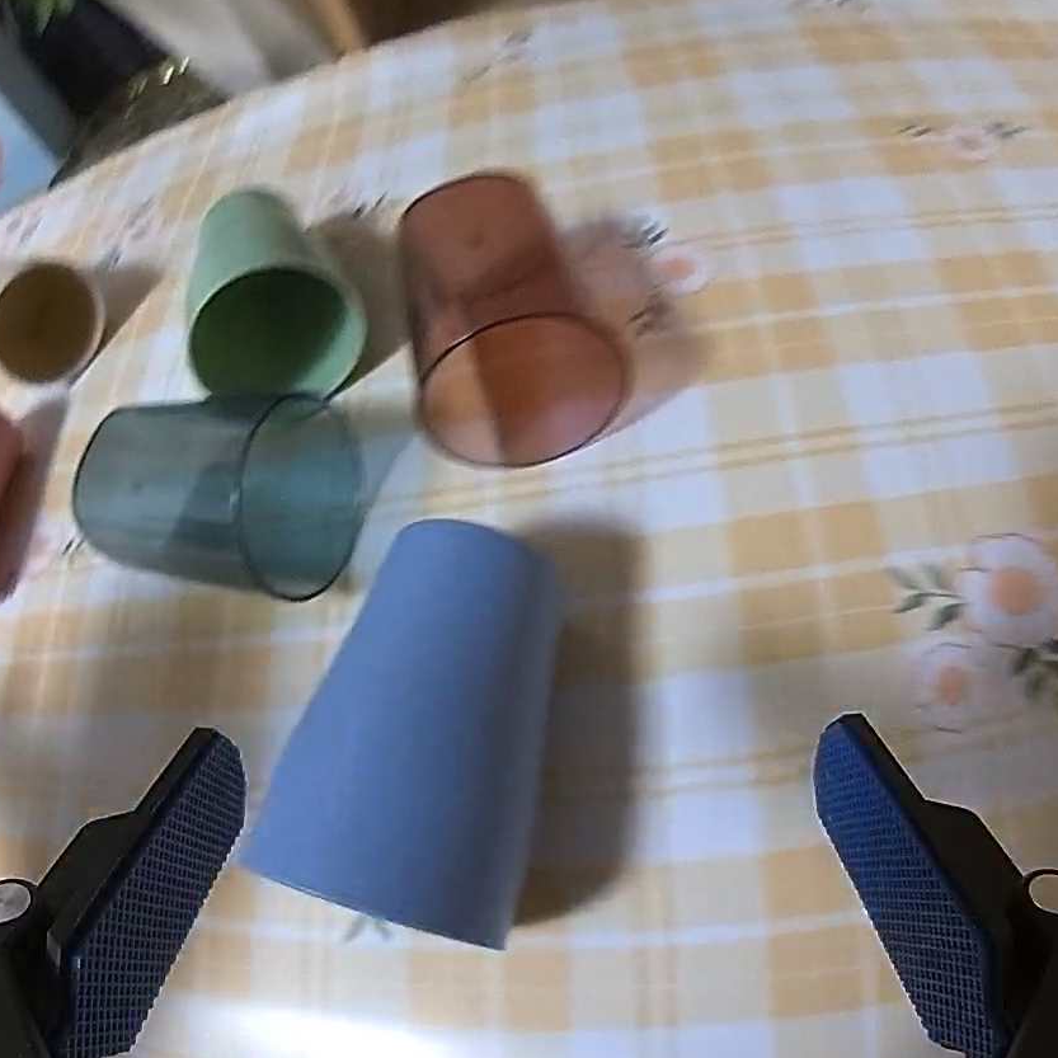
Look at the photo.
If the image were mirrored left-to-right, which side would the beige cup seen at (37, 305) be on relative to the green cup seen at (277, 321), right or left?
right
Suppose two grippers wait at opposite side edges of the image. Which one, right or left, has the longer reach to the flower pot seen at (220, 1)?
right
Relative to the beige cup seen at (37, 305), is steering to the left a move toward or away from it?
toward
Pulled directly away from the camera, would the blue cup seen at (396, 809) lead the way ahead of the beige cup seen at (37, 305)?
no
To reach the flower pot seen at (220, 1) from the image centre, should the gripper move away from or towards the image's right edge?
away from
Suppose the blue cup seen at (396, 809) and the green cup seen at (277, 321) were shifted, keeping their distances from the camera, so it looked straight through both. Which would be at the back, the blue cup seen at (396, 809) or the green cup seen at (277, 321)?
the green cup
